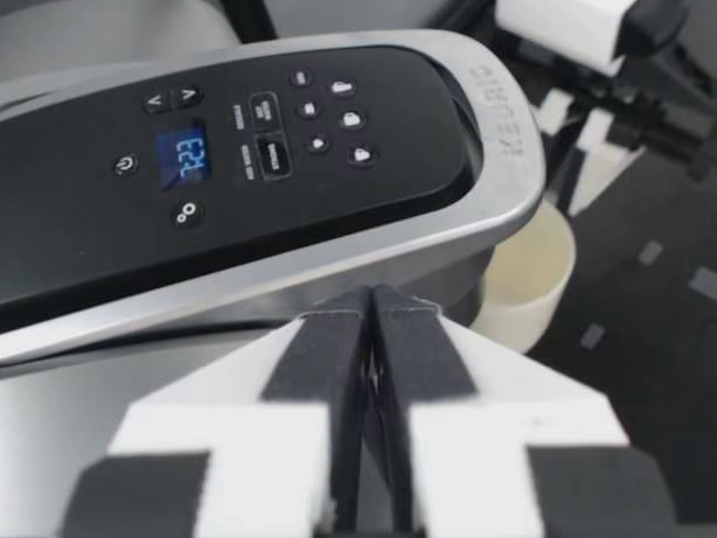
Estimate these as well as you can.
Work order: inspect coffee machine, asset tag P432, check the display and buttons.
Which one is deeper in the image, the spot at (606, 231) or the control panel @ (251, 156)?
spot at (606, 231)
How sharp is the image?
The image is somewhat soft, with the small labels blurred and hard to read.
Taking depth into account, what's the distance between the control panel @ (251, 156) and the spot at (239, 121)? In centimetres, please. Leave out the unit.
1.6
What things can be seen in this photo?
A coffee machine with buttons and a lit display, a cup, gripper fingers, and some blurry equipment in the background are in view.
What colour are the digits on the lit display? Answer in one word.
Blue
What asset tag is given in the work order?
The asset tag in the work order is P432.
